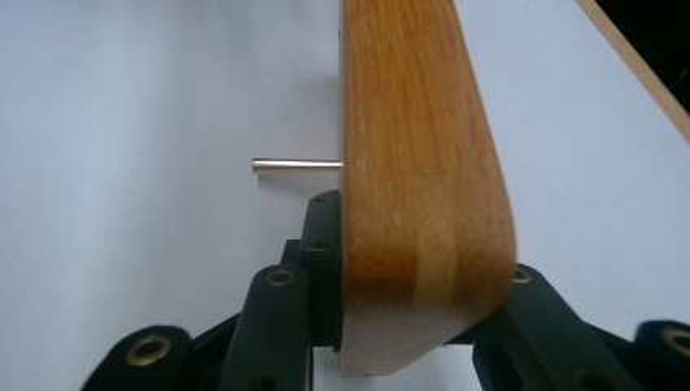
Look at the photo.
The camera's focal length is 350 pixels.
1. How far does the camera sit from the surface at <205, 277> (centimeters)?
Roughly 14 cm
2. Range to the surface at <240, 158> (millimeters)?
Roughly 169 mm
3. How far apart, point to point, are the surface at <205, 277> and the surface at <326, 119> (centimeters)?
Roughly 10 cm
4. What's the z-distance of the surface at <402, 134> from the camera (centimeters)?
Roughly 6 cm
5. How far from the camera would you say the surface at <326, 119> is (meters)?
Roughly 0.20 m
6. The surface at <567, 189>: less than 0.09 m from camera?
No
